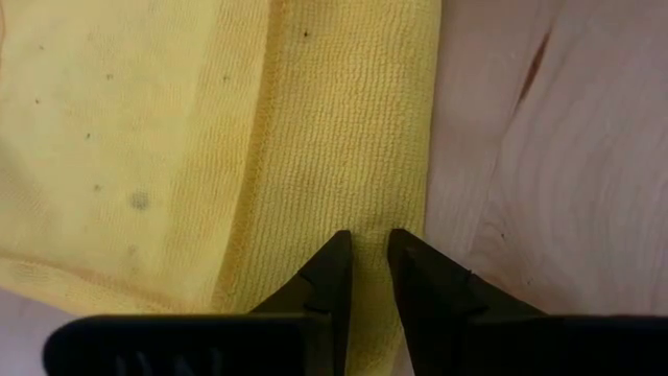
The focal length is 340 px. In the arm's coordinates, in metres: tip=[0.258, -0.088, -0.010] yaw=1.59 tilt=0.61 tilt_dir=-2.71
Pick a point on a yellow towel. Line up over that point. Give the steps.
Yellow towel: pixel (214, 120)
Spot straight below the gripper: (368, 249)
Gap right in the image ~ -0.057 m
Gap up in the image ~ 0.048 m
Image right, in the arm's axes = (cos(yaw), sin(yaw)) = (cos(1.59), sin(1.59)) = (-0.019, 1.000)
Image up, in the arm's axes = (-sin(yaw), cos(yaw)) = (-1.000, -0.019)
Move = gap right * image right + gap up * image up = -0.057 * (-0.019, 1.000) + 0.048 * (-1.000, -0.019) = (-0.047, -0.058) m
Goal = tip + move = (0.258, -0.088) + (-0.047, -0.058) = (0.211, -0.146) m
Distance to move = sqrt((-0.047)**2 + (-0.058)**2) = 0.075 m
Lined up to begin with (within 0.02 m)? 0.075 >= 0.02, so no
